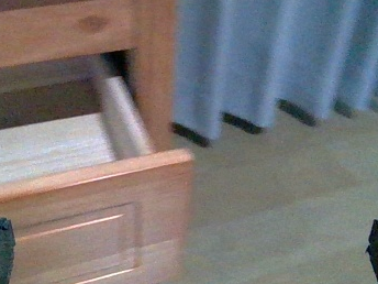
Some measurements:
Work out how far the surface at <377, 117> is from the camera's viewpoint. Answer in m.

1.082 meters

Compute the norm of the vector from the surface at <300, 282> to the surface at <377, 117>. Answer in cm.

54.1 centimeters

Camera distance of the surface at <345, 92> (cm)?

105.6 centimeters

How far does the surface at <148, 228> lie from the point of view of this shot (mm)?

317 millimeters

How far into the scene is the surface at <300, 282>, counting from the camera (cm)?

71.0 centimeters

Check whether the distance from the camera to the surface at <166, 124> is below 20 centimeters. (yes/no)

no

